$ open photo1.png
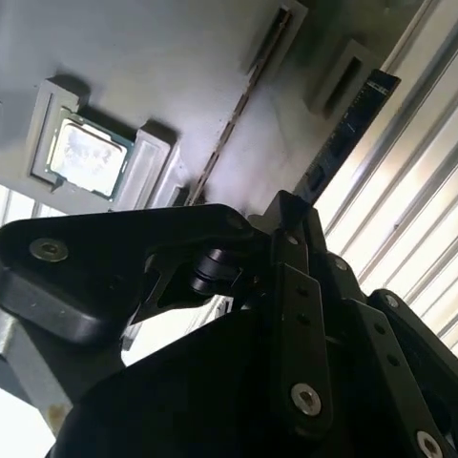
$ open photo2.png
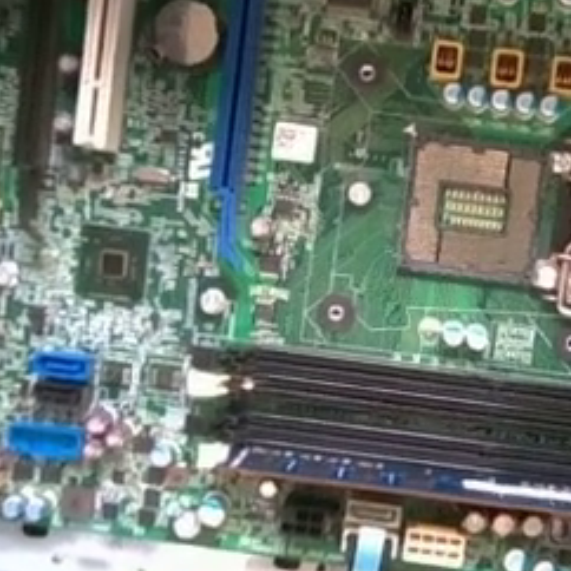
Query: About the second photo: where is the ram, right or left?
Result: Right.
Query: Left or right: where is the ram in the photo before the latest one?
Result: Right.
